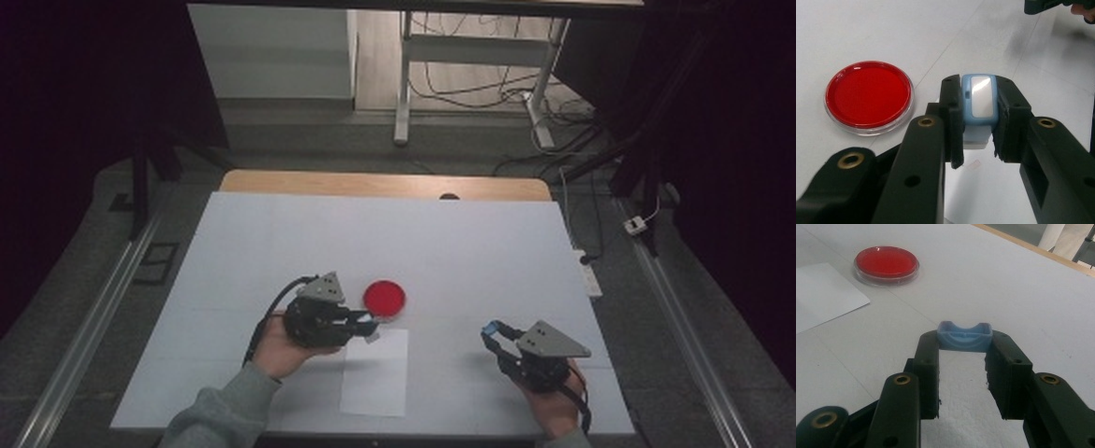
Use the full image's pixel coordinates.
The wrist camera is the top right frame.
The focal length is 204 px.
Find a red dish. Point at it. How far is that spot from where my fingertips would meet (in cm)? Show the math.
Where the fingertips would meet: at (970, 103), depth ~ 10.8 cm
Red dish: at (868, 96), depth ~ 18.9 cm
Forward = object depth - fingertip depth = 18.9 - 10.8 = 8.1 cm
Right of the fingertips ~ -9.2 cm
Down from the fingertips ~ -1.0 cm
Straight-line distance = sqrt(forward**2 + right**2 + down**2) = sqrt(8.1**2 + (-9.2)**2 + (-1.0)**2) = 12.3 cm
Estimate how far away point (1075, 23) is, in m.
0.345
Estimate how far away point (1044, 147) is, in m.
0.066
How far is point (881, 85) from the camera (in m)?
0.198
